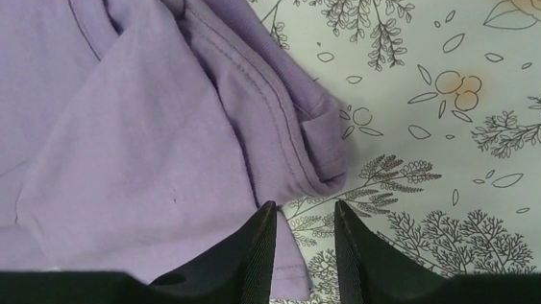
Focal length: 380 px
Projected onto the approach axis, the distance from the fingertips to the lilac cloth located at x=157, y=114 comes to 5cm.
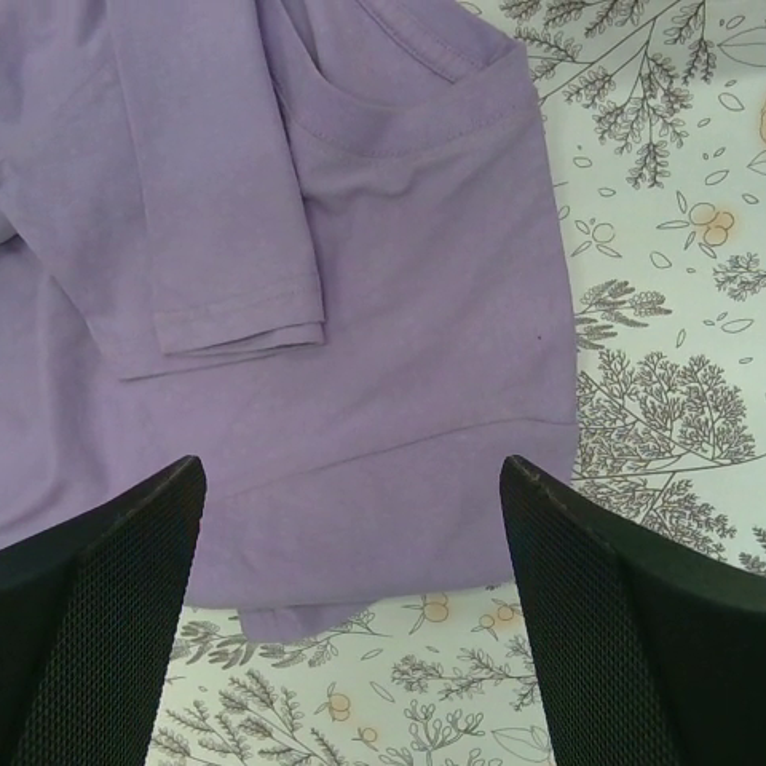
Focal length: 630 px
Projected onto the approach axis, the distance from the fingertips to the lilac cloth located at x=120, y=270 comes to 15cm.
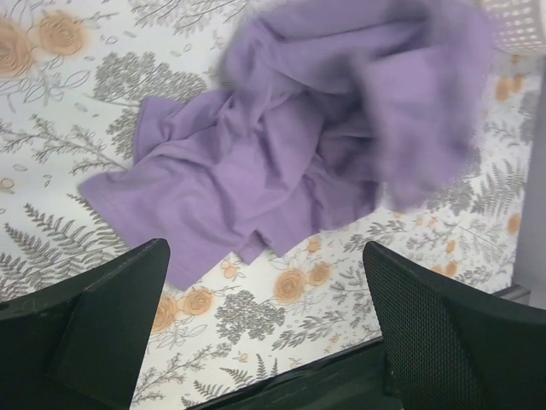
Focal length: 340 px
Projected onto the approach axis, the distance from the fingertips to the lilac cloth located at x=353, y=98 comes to 19cm.
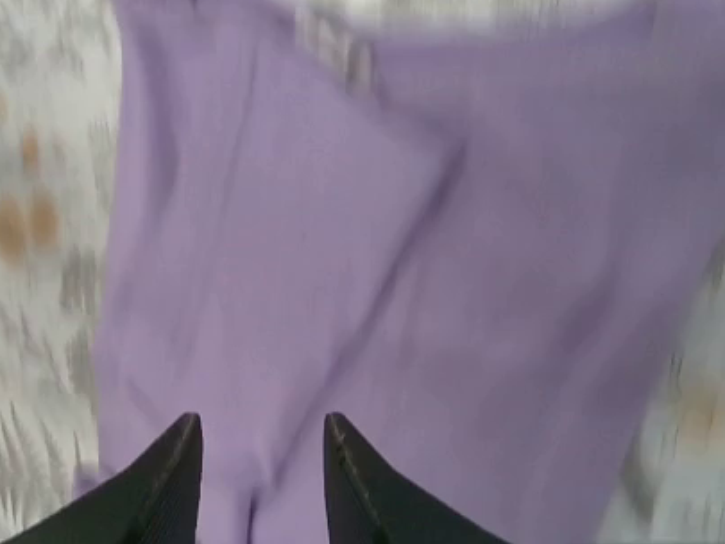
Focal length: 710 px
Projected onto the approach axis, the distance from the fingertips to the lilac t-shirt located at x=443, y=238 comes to 9cm.
